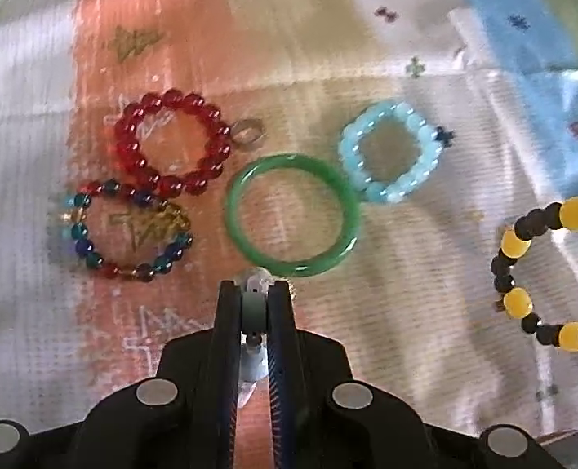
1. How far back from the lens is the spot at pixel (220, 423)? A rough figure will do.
The spot at pixel (220, 423) has a depth from the camera of 8cm.
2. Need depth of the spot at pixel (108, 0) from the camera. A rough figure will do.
The distance between the lens and the spot at pixel (108, 0) is 32cm.
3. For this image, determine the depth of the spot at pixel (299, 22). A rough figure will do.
In camera coordinates, the spot at pixel (299, 22) has a depth of 34cm.
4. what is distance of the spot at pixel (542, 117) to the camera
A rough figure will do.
Along the camera's viewing axis, the spot at pixel (542, 117) is 34cm out.
